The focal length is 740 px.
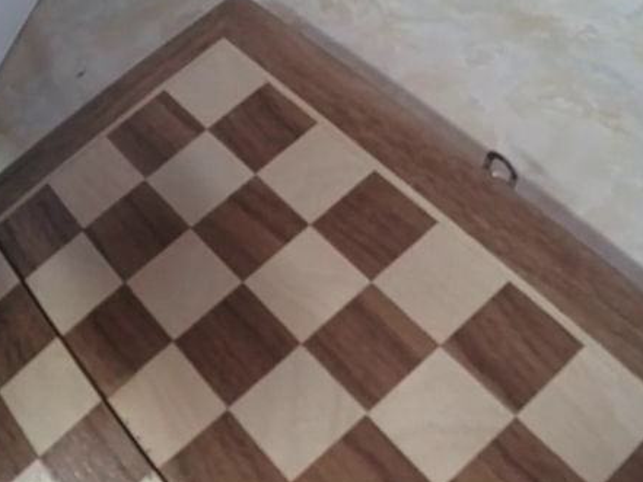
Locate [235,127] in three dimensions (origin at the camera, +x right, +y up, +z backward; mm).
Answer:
(-32, 42, -275)

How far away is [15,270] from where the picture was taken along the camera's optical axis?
0.264 meters

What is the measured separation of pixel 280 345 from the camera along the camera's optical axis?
22.8 centimetres

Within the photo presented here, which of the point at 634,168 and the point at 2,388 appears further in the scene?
the point at 634,168

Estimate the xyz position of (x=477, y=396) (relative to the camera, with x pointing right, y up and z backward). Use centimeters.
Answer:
(4.5, -4.5, -20.8)

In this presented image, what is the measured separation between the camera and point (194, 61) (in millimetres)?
297

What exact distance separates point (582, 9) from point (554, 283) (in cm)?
14.5

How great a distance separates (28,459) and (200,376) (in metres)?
0.064

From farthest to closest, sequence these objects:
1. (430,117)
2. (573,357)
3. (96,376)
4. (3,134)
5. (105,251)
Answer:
(3,134) → (430,117) → (105,251) → (96,376) → (573,357)

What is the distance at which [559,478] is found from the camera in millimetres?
192

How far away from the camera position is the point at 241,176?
10.37 inches

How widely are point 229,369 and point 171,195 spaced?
2.85 inches

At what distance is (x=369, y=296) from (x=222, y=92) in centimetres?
10.7

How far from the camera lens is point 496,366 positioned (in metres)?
0.212

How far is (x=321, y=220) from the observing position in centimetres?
24.8

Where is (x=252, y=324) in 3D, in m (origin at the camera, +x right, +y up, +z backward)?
(-0.022, -0.026, -0.234)

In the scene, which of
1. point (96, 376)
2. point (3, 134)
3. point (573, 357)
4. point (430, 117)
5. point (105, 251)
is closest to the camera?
point (573, 357)

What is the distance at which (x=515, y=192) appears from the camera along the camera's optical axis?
0.239 m

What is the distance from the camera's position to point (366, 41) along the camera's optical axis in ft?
1.039

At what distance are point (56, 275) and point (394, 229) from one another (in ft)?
0.397

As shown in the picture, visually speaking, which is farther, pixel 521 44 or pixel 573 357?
pixel 521 44

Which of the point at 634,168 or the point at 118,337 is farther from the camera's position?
the point at 634,168

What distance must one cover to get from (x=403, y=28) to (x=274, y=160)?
0.098 metres
